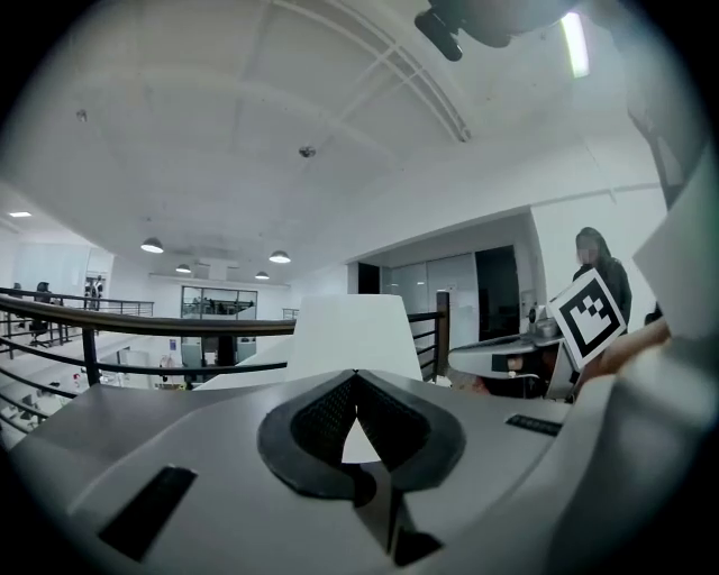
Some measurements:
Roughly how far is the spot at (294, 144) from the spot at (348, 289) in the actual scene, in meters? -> 3.32
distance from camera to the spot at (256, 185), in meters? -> 3.00
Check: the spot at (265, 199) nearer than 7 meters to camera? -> Yes.
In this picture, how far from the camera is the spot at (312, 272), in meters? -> 5.27
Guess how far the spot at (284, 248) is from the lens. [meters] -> 5.92
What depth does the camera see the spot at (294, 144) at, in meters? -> 2.21
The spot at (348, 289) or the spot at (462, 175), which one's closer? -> spot at (462, 175)
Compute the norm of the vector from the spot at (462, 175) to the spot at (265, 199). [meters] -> 3.98
